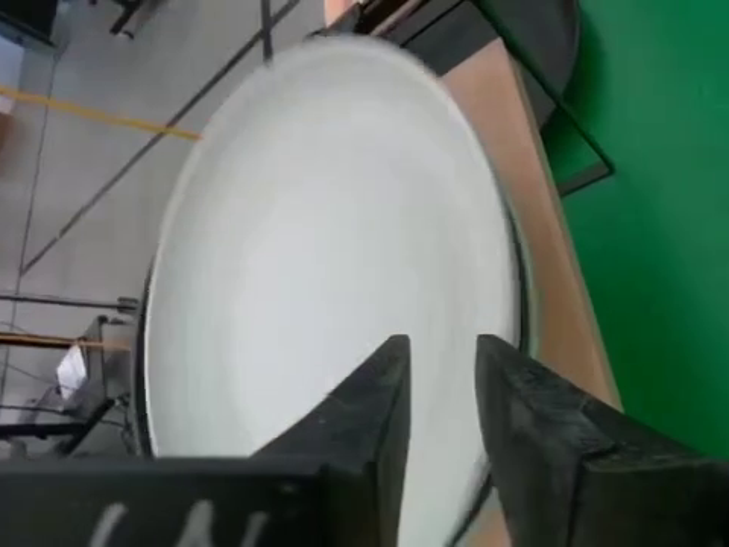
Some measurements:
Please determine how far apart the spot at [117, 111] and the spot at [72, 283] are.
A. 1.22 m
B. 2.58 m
A
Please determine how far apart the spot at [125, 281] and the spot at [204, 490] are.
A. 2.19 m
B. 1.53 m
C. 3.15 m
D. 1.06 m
C
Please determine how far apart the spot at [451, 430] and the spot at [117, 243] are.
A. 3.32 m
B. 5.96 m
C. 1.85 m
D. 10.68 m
A
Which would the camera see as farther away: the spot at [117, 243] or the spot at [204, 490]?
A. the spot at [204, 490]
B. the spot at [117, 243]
B
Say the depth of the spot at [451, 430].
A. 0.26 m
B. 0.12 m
B
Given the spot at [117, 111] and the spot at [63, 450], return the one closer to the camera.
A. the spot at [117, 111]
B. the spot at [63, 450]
B
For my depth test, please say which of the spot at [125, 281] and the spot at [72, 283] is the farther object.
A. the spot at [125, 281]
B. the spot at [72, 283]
B
